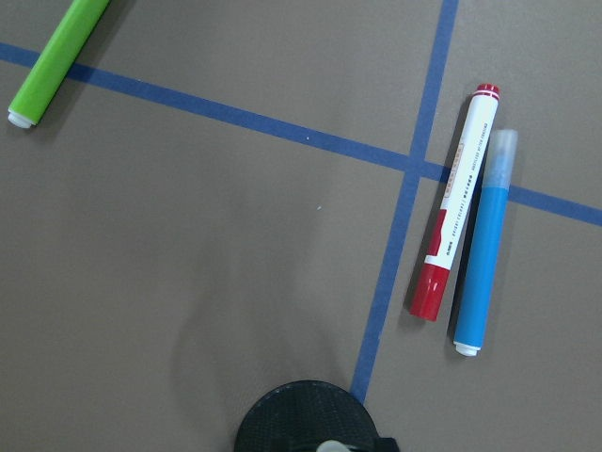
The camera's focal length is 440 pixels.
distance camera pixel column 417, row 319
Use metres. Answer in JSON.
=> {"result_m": 0.258}
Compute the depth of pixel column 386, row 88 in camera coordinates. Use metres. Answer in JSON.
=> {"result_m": 0.267}
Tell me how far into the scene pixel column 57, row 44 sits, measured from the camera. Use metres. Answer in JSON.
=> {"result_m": 0.247}
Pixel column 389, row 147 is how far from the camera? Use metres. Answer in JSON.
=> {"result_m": 0.265}
